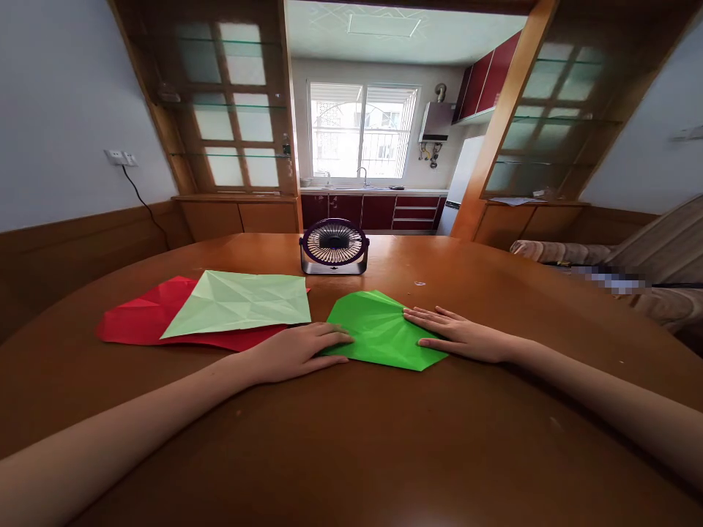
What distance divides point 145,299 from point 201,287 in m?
0.103

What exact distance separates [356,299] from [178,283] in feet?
1.275

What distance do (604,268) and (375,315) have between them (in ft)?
5.786

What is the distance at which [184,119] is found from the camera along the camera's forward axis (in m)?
1.555

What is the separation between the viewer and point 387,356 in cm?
31.8

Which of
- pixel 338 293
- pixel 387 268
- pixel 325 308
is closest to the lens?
pixel 325 308

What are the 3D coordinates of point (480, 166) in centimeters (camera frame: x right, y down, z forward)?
(99.3, -98.5, 184.1)

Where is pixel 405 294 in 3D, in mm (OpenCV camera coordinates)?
(114, 89, 497)

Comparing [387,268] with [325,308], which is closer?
[325,308]

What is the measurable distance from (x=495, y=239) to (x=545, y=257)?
48.7cm

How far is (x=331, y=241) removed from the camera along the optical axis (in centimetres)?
55.4

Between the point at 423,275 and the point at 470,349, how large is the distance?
0.302 metres

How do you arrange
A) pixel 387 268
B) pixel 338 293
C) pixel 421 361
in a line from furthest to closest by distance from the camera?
pixel 387 268 → pixel 338 293 → pixel 421 361

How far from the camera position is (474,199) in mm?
1940

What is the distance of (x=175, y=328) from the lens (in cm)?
34.3

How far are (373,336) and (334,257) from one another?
0.268m

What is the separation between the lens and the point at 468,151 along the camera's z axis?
8.318 ft

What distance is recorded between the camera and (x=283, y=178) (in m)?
1.904

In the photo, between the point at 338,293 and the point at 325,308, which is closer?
the point at 325,308

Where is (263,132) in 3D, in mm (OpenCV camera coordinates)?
(-624, -1240, 1652)

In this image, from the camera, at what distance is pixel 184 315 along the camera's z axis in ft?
1.222

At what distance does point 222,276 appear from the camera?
0.487m
